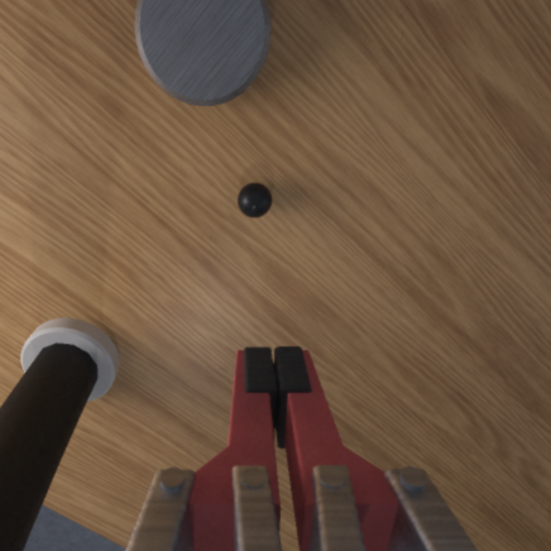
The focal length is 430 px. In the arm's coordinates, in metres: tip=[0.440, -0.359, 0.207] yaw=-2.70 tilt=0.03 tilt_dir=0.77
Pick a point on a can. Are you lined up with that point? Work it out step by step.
Can: at (202, 43)
Going straight down, the gripper lands at: (257, 186)
Error right in the picture ≈ -0.036 m
Error up in the picture ≈ 0.093 m
Picture right, in the arm's axes = (cos(yaw), sin(yaw)) = (cos(-2.70), sin(-2.70)) = (-0.904, -0.427)
Picture up, in the arm's axes = (-sin(yaw), cos(yaw)) = (0.427, -0.904)
Move = error right × picture right + error up × picture up = -0.036 × (-0.904, -0.427) + 0.093 × (0.427, -0.904) = (0.072, -0.069) m
Goal = tip + move = (0.440, -0.359) + (0.072, -0.069) = (0.512, -0.428) m
Distance to move = √(0.072² + (-0.069)²) = 0.100 m
Lined up (within 0.02 m)? 0.100 ≥ 0.02, so no
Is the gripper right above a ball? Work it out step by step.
Ball: at (254, 200)
Going straight down, the gripper lands at: (257, 186)
Error right in the picture ≈ -0.002 m
Error up in the picture ≈ -0.009 m
Picture right, in the arm's axes = (cos(yaw), sin(yaw)) = (cos(-2.70), sin(-2.70)) = (-0.904, -0.427)
Picture up, in the arm's axes = (-sin(yaw), cos(yaw)) = (0.427, -0.904)
Move = error right × picture right + error up × picture up = -0.002 × (-0.904, -0.427) + (-0.009) × (0.427, -0.904) = (-0.002, 0.009) m
Goal = tip + move = (0.440, -0.359) + (-0.002, 0.009) = (0.438, -0.350) m
Distance to move = √((-0.002)² + 0.009²) = 0.009 m
Lined up (within 0.02 m)? 0.009 < 0.02, so yes
